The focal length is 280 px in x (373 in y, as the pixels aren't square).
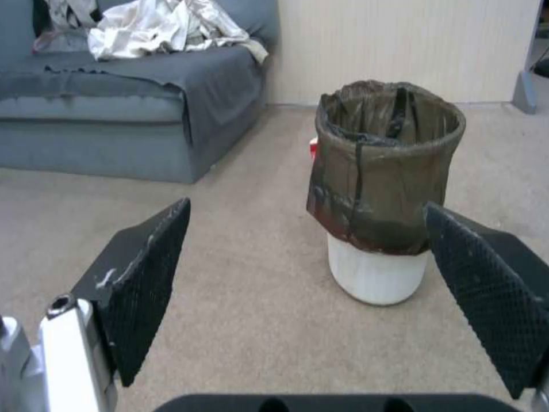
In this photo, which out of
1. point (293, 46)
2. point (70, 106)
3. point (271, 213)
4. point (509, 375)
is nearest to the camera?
point (509, 375)

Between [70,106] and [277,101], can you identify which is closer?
[70,106]

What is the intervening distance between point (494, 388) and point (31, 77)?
139.7 cm

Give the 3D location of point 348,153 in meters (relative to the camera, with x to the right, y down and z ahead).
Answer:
(0.113, -0.059, 0.438)

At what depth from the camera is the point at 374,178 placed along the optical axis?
433 millimetres

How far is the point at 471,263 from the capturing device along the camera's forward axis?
92mm

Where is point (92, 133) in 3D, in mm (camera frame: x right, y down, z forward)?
(-644, -191, 1002)

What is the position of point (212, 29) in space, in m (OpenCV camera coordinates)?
(-0.257, -0.554, 1.192)

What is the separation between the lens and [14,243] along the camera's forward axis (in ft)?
2.520

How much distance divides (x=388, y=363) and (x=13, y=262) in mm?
874

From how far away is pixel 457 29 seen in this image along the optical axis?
1262mm

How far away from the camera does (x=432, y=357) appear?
0.443 meters

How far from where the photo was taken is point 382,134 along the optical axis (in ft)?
2.028

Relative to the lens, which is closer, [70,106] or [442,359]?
[442,359]

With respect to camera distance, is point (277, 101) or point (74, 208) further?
point (277, 101)

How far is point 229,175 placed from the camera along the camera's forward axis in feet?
3.239

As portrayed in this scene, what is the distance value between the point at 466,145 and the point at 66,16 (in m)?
1.953

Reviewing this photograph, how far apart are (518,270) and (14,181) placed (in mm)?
1477

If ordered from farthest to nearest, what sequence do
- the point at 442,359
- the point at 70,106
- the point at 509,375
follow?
the point at 70,106 > the point at 442,359 > the point at 509,375

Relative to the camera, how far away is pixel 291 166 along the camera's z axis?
101.4 centimetres

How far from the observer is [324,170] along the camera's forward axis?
504 mm

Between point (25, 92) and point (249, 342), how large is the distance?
3.611 ft

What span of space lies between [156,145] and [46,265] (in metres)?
0.397
